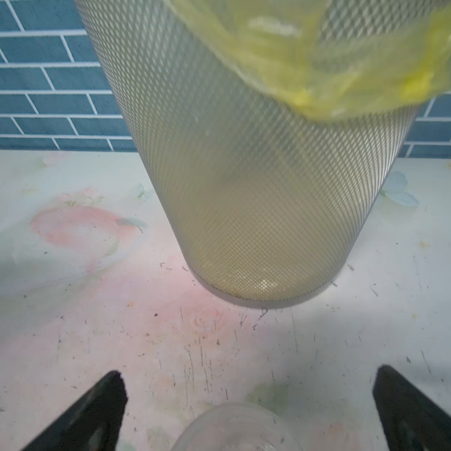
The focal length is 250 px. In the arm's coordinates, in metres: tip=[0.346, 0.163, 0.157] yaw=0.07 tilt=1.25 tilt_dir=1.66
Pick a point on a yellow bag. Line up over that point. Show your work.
Yellow bag: pixel (347, 59)
Spot straight below the gripper: (254, 445)
Gap right in the image ≈ 0.043 m
Gap up in the image ≈ 0.083 m
Image right, in the arm's axes = (cos(yaw), sin(yaw)) = (cos(0.07), sin(0.07)) = (0.998, 0.070)
Image up, in the arm's axes = (-sin(yaw), cos(yaw)) = (-0.070, 0.998)
Move = gap right · image right + gap up · image up = 0.043 · (0.998, 0.070) + 0.083 · (-0.070, 0.998) = (0.037, 0.086) m
Target = tip + move = (0.346, 0.163) + (0.037, 0.086) = (0.383, 0.249) m
Distance to move = √(0.037² + 0.086²) = 0.094 m
Lined up already (within 0.02 m)? 0.094 ≥ 0.02, so no
